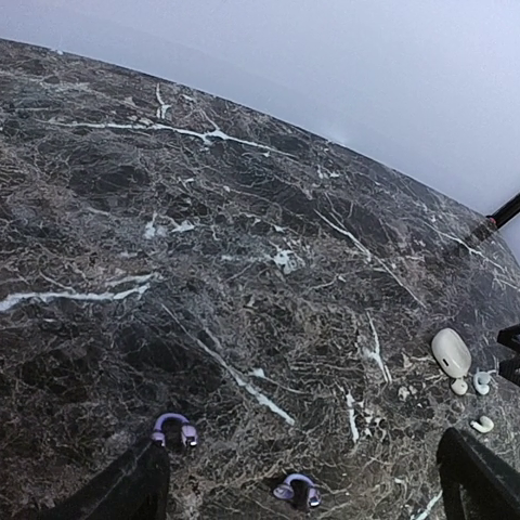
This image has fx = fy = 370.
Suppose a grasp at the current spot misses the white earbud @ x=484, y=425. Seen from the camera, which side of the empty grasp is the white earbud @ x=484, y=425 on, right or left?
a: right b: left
a

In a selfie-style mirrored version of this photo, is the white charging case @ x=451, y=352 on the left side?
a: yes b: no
a

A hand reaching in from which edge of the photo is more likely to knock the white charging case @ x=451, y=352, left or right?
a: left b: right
b

